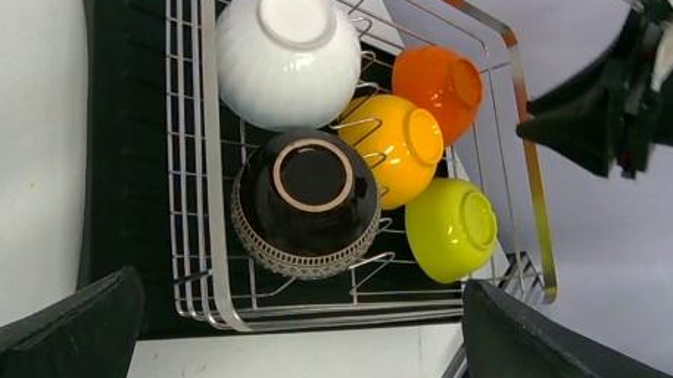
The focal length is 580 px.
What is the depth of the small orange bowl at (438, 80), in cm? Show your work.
Real size ≈ 10.2 cm
Edges: (404, 50), (473, 118)
Apparent size = √((473 − 404)² + (118 − 50)²) = 97 px
Depth = focal length × real size / apparent size = 580 × 10.2 / 97 = 61.0 cm
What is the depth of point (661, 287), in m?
0.771
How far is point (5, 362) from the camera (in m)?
0.088
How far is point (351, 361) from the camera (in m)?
0.571
